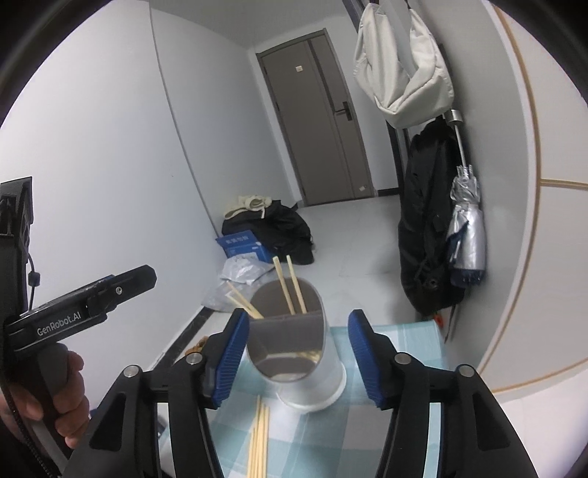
The difference in camera distance, point (262, 240) minus point (147, 313), is 46 centimeters.
Relative to the camera, point (330, 208) is deeper than point (441, 380) by 237 centimeters.
The depth of point (139, 238) minus the depth of point (455, 263) comes out to 57 centimeters.
As far as I can tell, point (253, 431) is 26 centimeters from the camera.
